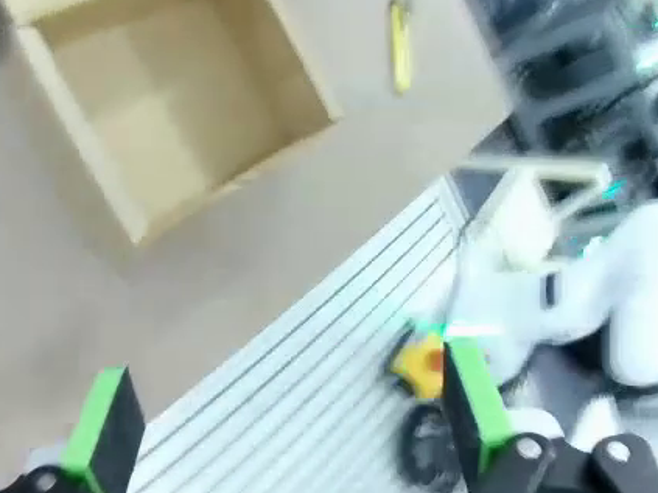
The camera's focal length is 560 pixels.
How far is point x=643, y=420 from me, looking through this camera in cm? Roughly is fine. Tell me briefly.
It's about 268 cm away.
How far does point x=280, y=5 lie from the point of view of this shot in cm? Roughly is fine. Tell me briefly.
That's 48 cm.
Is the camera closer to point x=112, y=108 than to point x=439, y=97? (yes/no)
yes
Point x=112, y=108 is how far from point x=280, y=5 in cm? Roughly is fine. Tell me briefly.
The distance is about 18 cm.
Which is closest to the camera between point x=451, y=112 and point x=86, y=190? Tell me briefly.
Pretty sure it's point x=86, y=190.
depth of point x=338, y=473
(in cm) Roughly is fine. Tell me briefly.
Roughly 75 cm from the viewpoint.
